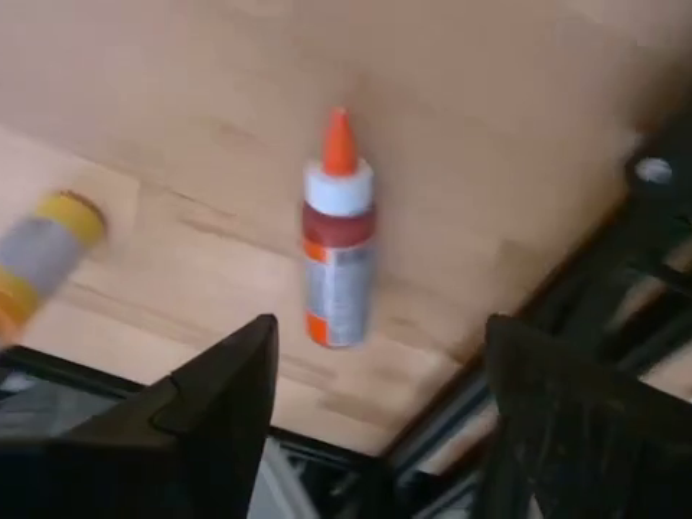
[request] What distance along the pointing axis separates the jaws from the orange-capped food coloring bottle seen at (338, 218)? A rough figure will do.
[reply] 9 cm ahead.
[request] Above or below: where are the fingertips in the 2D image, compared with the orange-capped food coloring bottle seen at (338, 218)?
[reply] The fingertips appear below the orange-capped food coloring bottle seen at (338, 218) in the 2D image.
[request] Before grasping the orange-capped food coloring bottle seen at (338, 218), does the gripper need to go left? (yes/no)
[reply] Yes
